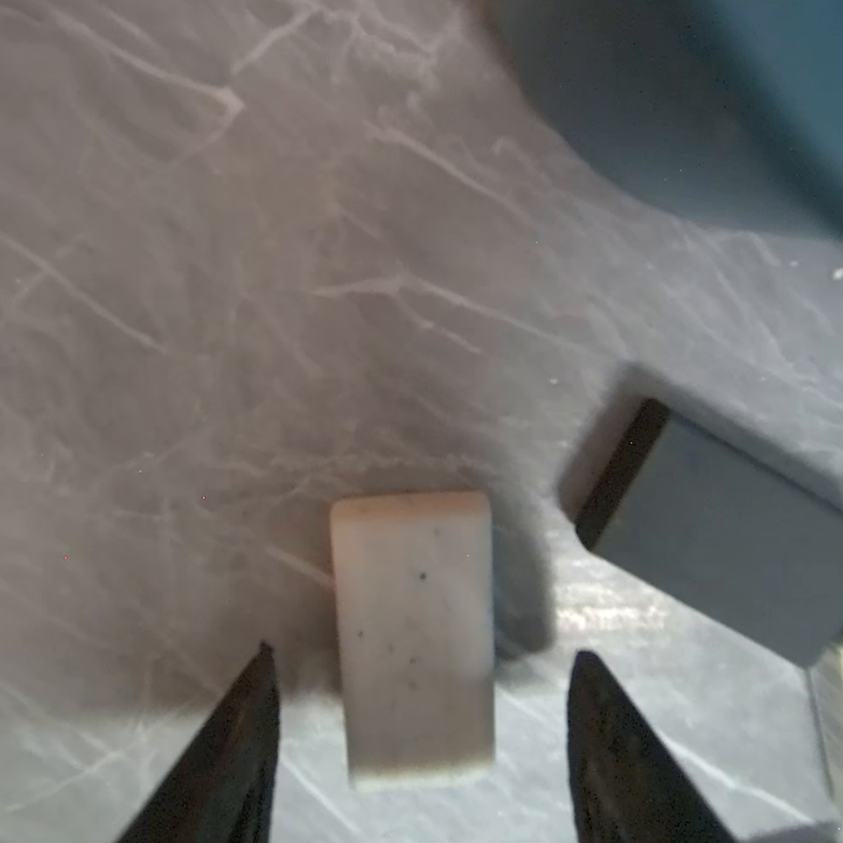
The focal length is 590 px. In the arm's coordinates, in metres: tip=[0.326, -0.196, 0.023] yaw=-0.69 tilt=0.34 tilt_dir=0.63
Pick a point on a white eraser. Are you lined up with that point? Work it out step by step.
White eraser: pixel (408, 543)
Going straight down, the gripper lands at: (429, 685)
Gap right in the picture ~ -0.004 m
Gap up in the picture ~ 0.024 m
Picture right, in the arm's axes = (cos(yaw), sin(yaw)) = (cos(-0.69), sin(-0.69)) = (0.771, -0.637)
Picture up, in the arm's axes = (-sin(yaw), cos(yaw)) = (0.637, 0.771)
Move = gap right * picture right + gap up * picture up = -0.004 * (0.771, -0.637) + 0.024 * (0.637, 0.771) = (0.012, 0.021) m
New position = tip + move = (0.326, -0.196) + (0.012, 0.021) = (0.338, -0.175) m
Distance to move = sqrt(0.012**2 + 0.021**2) = 0.024 m
Lined up (within 0.02 m)? 0.024 >= 0.02, so no
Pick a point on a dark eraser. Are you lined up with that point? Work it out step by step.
Dark eraser: pixel (694, 517)
Going straight down, the gripper lands at: (429, 685)
Gap right in the picture ~ 0.040 m
Gap up in the picture ~ 0.027 m
Picture right, in the arm's axes = (cos(yaw), sin(yaw)) = (cos(-0.69), sin(-0.69)) = (0.771, -0.637)
Picture up, in the arm's axes = (-sin(yaw), cos(yaw)) = (0.637, 0.771)
Move = gap right * picture right + gap up * picture up = 0.040 * (0.771, -0.637) + 0.027 * (0.637, 0.771) = (0.048, -0.005) m
New position = tip + move = (0.326, -0.196) + (0.048, -0.005) = (0.374, -0.201) m
Distance to move = sqrt(0.048**2 + (-0.005)**2) = 0.048 m
Lined up (within 0.02 m)? 0.048 >= 0.02, so no
